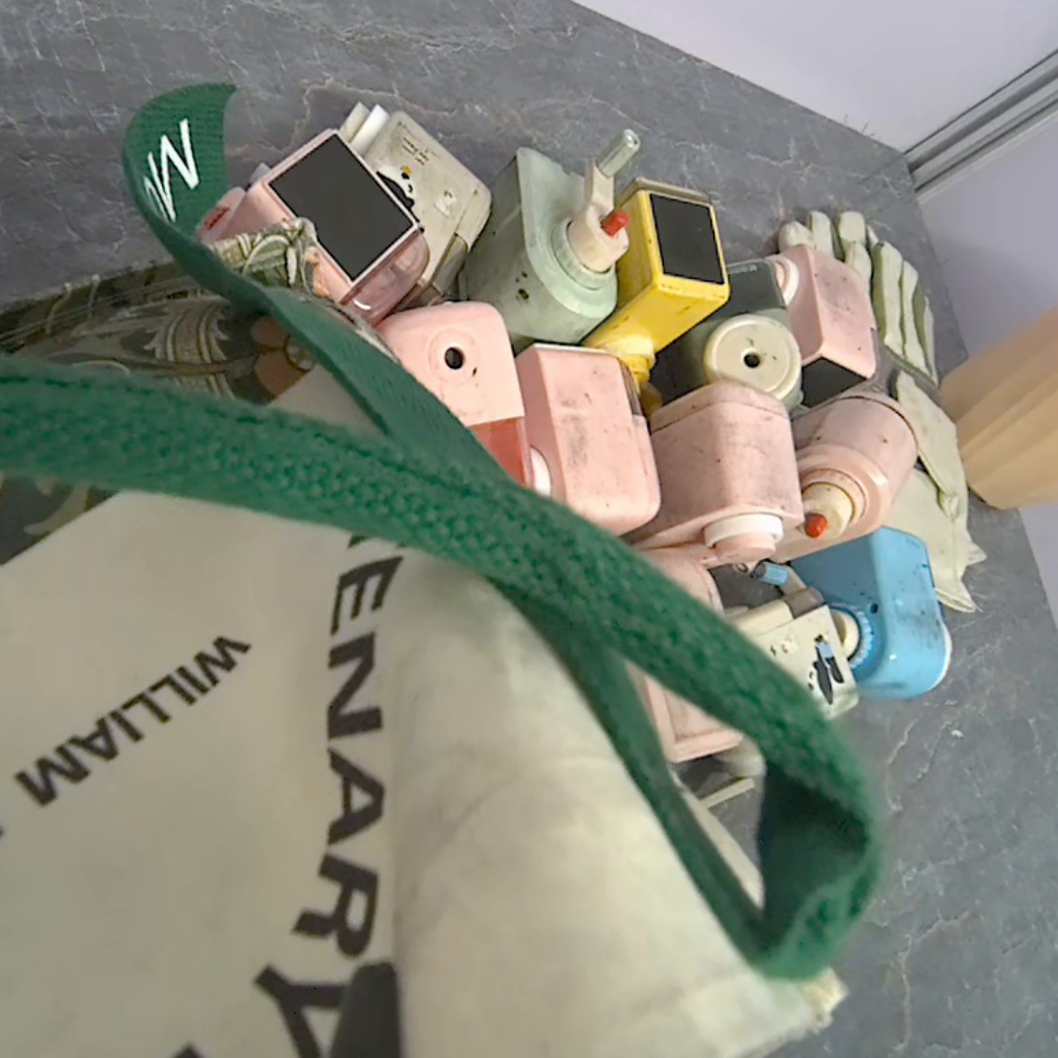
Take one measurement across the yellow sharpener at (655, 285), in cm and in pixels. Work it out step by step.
Actual span ≈ 5.3 cm
Opposite edges: (616, 276), (725, 303)
Apparent span = √((725 − 616)² + (303 − 276)²) = 112 px
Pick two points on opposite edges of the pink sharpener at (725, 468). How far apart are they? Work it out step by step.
Actual span ≈ 7.6 cm
Opposite edges: (713, 562), (736, 384)
Apparent span = √((736 − 713)² + (562 − 384)²) = 179 px
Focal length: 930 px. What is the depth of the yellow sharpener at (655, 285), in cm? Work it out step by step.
Distance from the camera = focal length × actual span / apparent span = 930 × 5.3 / 112 = 44.0 cm
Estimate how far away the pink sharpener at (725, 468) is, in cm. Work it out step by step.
Distance from the camera = focal length × actual span / apparent span = 930 × 7.6 / 179 = 39.5 cm
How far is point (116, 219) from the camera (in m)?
0.380
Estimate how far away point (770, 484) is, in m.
0.399
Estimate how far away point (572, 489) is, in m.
0.369
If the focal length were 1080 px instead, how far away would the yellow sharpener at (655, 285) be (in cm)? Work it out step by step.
Distance from the camera = focal length × actual span / apparent span = 1080 × 5.3 / 112 = 51.1 cm
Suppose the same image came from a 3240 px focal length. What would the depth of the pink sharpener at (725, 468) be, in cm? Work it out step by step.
Distance from the camera = focal length × actual span / apparent span = 3240 × 7.6 / 179 = 137.6 cm
